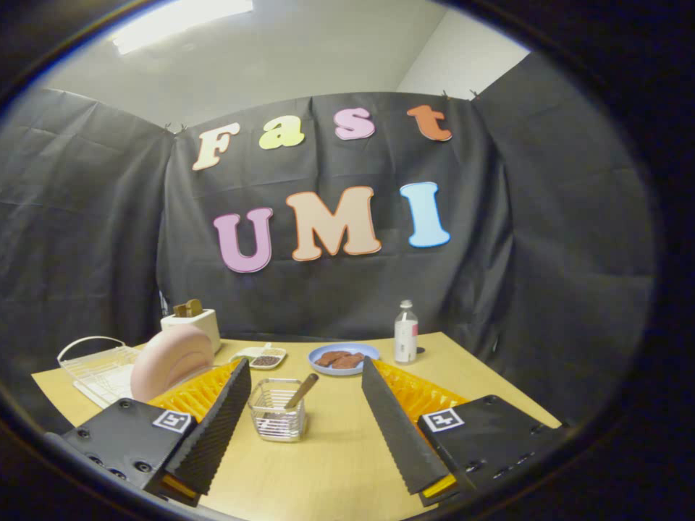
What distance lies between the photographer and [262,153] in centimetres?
97.3

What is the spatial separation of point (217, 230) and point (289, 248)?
14.97 inches

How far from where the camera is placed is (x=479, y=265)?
83.9 centimetres

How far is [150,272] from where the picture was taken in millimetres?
894

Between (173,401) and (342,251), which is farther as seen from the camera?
(342,251)

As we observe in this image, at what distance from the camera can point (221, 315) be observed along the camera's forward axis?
37.44 inches

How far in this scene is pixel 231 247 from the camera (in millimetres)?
965

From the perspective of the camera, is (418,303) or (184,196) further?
(184,196)

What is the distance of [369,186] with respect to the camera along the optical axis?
92.8 centimetres

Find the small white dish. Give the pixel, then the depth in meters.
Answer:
(263, 357), 0.609 meters

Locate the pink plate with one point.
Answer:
(171,360)

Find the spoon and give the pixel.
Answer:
(302,391)

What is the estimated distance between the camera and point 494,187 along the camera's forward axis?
2.724 feet

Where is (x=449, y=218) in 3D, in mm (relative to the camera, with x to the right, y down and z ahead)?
(407, -190, 871)

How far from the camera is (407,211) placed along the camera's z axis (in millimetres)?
904

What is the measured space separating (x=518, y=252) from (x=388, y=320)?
63.8 centimetres

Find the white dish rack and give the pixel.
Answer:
(95,365)

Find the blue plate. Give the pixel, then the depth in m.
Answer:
(344, 357), 0.590 m

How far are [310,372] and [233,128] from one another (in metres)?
1.337

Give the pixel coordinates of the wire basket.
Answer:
[278, 418]

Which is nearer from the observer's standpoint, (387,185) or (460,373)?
(460,373)

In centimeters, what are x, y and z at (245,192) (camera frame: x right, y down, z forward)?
(-45.7, -36.2, 97.1)

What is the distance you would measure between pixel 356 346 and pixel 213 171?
1113 mm
